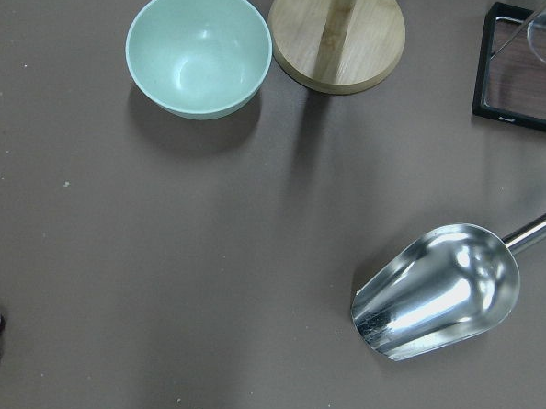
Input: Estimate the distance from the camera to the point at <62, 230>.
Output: 40.7 cm
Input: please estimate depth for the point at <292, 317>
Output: 39.7 cm
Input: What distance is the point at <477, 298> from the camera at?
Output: 38.1 cm
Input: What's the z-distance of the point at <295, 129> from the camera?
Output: 43.9 cm
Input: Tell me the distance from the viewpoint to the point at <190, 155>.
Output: 42.8 cm
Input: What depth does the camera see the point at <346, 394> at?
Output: 38.4 cm
